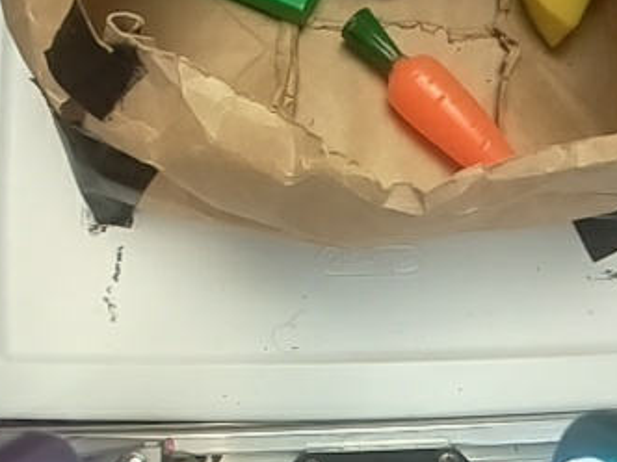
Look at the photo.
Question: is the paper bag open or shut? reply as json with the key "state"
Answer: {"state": "open"}

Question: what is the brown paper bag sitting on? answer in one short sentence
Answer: it's on a white plastic surface.

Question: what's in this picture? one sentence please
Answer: a crumpled brown paper bag held by black tape on a white surface, with a toy carrot and bits of green and yellow items inside it.

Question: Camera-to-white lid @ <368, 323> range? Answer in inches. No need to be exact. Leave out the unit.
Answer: 11

